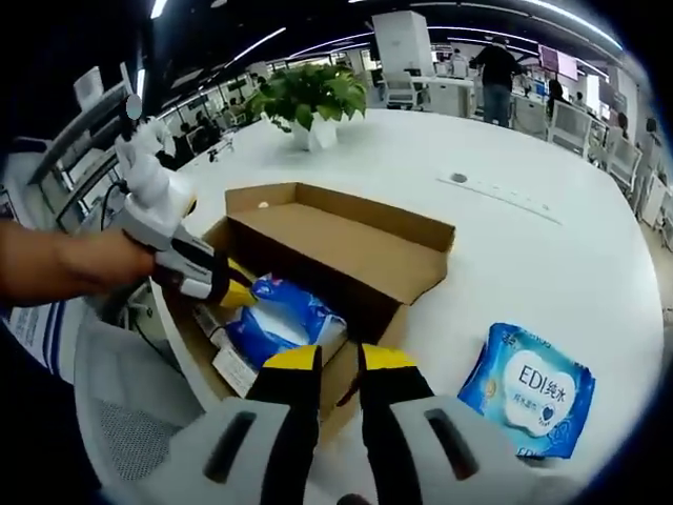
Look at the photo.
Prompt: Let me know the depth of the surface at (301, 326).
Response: Approx. 22.1 centimeters

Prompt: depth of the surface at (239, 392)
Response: Approx. 15.0 centimeters

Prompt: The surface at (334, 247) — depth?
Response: Approx. 24.5 centimeters

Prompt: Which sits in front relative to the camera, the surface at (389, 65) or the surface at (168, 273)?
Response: The surface at (168, 273)

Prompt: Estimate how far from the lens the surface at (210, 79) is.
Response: Approx. 419.0 centimeters

